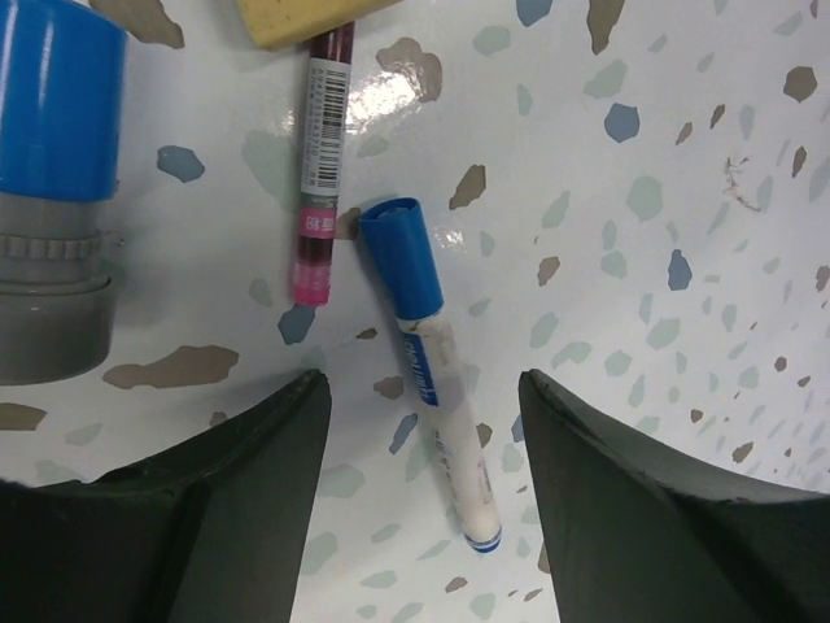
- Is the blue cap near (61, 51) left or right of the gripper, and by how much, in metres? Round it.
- Left: 0.06 m
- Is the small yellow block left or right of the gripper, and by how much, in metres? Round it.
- Left: 0.03 m
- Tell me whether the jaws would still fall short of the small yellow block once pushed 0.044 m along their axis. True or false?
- False
